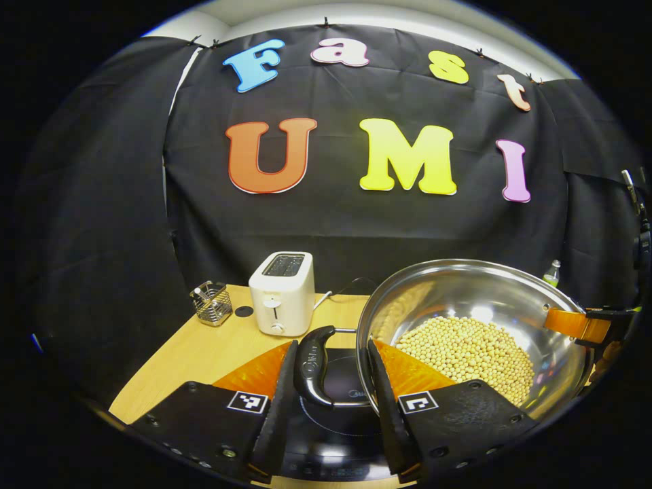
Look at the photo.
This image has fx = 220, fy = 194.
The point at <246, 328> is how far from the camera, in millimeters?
It's roughly 468 millimeters from the lens.
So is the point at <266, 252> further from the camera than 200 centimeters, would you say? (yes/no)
no
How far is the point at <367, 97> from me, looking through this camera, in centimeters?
Roughly 59.6 centimeters.
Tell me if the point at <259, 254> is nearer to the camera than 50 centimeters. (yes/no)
no
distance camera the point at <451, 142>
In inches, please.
24.5 inches from the camera.
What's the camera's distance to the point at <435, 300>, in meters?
It's about 0.223 meters away.
